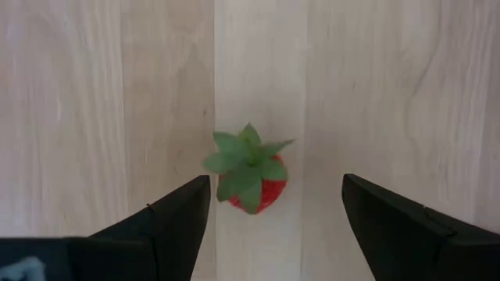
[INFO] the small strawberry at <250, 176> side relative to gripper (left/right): left
